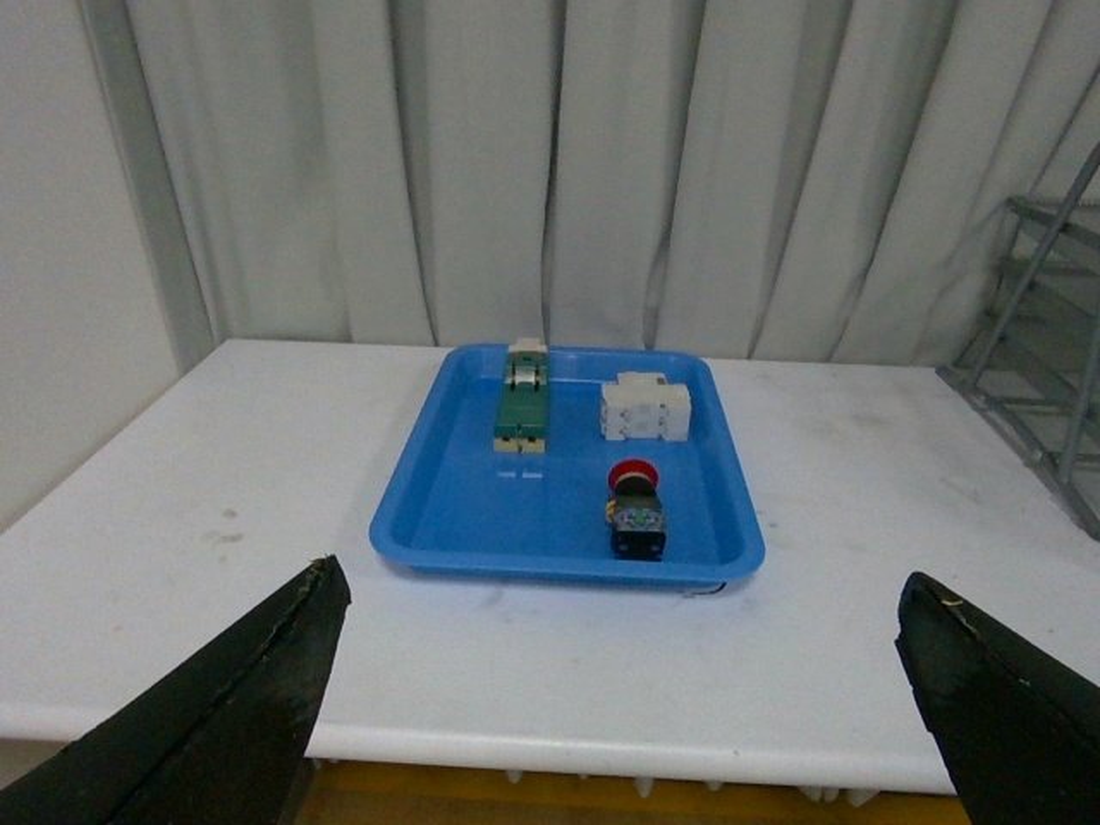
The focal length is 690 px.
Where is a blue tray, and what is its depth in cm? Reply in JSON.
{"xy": [468, 507], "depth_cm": 52.8}
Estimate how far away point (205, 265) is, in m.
0.72
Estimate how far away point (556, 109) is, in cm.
62.0
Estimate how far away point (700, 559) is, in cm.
48.2
